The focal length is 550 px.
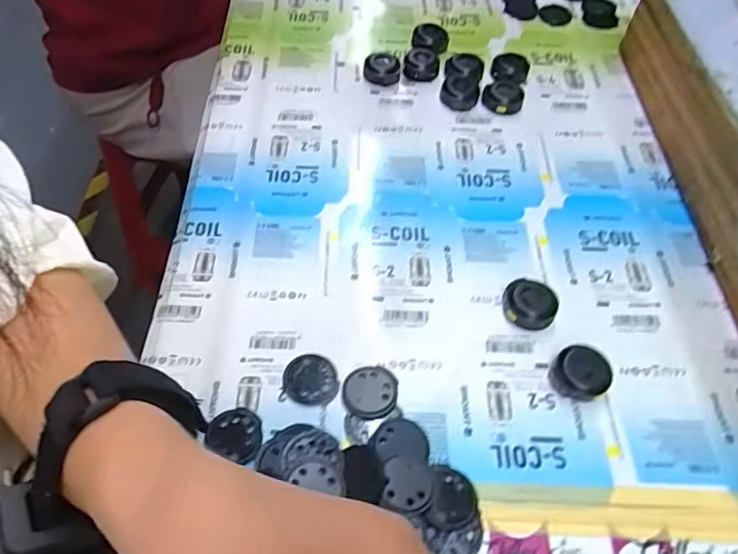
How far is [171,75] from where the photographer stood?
2.281ft

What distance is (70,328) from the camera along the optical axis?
267 mm

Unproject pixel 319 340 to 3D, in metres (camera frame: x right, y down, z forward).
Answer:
(-0.029, 0.036, 0.318)

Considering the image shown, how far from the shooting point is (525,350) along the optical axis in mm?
321

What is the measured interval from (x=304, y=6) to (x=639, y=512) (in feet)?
1.559

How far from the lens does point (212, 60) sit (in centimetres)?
67.2

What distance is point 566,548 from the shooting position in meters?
0.265

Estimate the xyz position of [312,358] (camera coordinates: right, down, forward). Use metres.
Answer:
(-0.032, 0.046, 0.311)

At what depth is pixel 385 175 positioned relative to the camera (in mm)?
397

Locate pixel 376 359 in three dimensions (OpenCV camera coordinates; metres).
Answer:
(0.004, 0.046, 0.312)

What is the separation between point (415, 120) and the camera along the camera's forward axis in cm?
42.7

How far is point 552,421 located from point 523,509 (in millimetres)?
50

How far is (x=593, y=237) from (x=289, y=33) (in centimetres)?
31.3

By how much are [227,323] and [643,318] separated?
24.8cm

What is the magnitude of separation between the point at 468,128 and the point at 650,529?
286 mm

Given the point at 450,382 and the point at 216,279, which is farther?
the point at 216,279

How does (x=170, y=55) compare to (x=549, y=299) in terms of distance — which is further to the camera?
(x=170, y=55)

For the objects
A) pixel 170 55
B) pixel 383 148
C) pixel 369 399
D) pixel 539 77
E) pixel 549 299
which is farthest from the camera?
pixel 170 55

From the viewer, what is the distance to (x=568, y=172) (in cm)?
40.8

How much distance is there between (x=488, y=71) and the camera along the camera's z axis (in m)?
0.459

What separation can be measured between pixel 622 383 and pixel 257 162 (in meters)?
0.274

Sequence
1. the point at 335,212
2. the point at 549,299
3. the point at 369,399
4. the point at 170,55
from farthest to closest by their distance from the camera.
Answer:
the point at 170,55 > the point at 335,212 > the point at 549,299 > the point at 369,399

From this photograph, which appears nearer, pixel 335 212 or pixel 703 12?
pixel 335 212
